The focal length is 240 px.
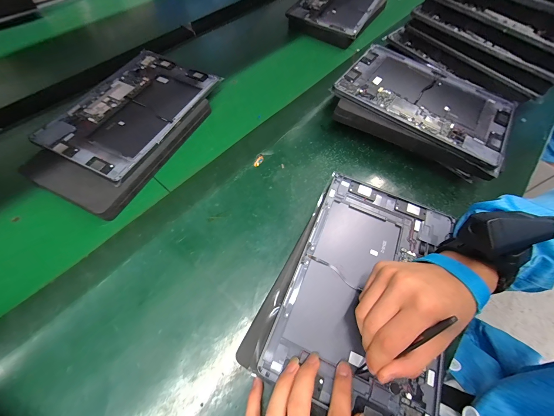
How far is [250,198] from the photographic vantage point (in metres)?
0.338

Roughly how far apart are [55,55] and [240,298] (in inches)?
43.47

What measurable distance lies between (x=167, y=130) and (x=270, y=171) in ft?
0.559

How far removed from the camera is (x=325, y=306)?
26.1cm

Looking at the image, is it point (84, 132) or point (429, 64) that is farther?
point (429, 64)

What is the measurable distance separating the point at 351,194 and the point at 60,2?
0.864 m

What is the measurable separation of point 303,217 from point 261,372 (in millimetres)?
185

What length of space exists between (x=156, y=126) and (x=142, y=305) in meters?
0.262

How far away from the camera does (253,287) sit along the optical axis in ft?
0.936

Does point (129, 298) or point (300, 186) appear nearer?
point (129, 298)

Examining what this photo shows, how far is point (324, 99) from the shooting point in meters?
0.425

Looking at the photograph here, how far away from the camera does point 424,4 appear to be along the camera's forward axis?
1.350 feet

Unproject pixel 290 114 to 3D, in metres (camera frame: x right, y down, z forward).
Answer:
(0.023, -0.168, 0.427)

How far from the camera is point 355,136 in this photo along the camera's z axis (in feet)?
1.335

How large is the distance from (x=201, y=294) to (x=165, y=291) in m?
0.040

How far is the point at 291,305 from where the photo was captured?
25.7 cm

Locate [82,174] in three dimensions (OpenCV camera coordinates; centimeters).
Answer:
(-26.1, -4.4, 31.9)

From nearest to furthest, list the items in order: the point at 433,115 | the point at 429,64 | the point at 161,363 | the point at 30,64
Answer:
the point at 161,363 → the point at 433,115 → the point at 429,64 → the point at 30,64

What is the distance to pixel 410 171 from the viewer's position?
14.94 inches

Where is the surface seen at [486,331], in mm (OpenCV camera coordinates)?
(360, 211, 409)

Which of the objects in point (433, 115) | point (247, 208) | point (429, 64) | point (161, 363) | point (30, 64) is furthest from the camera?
point (30, 64)

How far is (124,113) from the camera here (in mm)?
382

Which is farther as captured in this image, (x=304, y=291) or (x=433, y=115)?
(x=433, y=115)
